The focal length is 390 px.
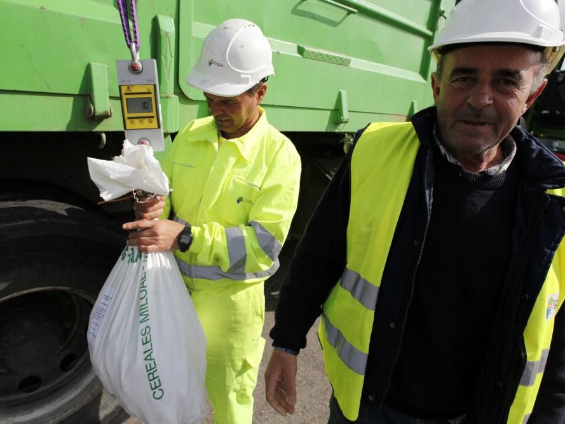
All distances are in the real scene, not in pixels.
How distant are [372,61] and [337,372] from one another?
219 centimetres

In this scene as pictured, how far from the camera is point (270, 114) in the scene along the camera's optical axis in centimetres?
209

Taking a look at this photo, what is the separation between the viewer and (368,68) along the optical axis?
8.69ft

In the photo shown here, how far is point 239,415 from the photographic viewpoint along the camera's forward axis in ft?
5.28

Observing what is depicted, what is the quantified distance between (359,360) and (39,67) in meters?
1.36

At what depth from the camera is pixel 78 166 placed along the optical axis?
1.85m

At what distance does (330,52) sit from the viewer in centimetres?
232

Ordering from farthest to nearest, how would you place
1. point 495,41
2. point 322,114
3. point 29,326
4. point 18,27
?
1. point 322,114
2. point 29,326
3. point 18,27
4. point 495,41

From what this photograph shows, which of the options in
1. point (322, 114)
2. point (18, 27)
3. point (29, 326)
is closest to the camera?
point (18, 27)

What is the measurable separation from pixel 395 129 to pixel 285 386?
0.87 m

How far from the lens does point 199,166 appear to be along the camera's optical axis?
1.48 metres

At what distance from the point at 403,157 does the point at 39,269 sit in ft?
4.54

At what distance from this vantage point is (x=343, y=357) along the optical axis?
3.78 ft

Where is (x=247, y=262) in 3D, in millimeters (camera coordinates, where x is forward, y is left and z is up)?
(1425, 129, -185)

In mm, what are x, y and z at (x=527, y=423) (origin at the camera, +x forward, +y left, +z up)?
(1166, -726, -627)

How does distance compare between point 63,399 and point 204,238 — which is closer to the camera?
point 204,238

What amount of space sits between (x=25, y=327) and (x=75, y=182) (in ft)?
2.25

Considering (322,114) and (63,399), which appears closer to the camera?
(63,399)

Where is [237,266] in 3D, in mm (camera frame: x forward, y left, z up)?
(1425, 167, -199)

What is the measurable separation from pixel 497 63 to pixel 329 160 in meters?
2.25

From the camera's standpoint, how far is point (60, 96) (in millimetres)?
1341

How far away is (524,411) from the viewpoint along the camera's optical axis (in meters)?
1.05

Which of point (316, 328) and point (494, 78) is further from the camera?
point (316, 328)
